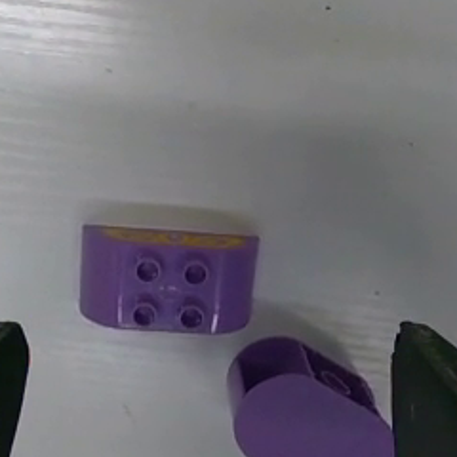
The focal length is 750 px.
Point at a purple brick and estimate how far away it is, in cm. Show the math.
Pixel: (168, 277)
Opposite edges: (81, 274), (252, 287)
Span in pixels = sqrt((252 - 81)^2 + (287 - 274)^2) = 171 px
Physical span: about 6.0 cm
Depth = focal length * physical span / span in pixels = 750 * 6.0 / 171 = 26.3 cm
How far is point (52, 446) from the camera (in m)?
0.292
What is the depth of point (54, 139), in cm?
25.4
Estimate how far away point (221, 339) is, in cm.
28.3
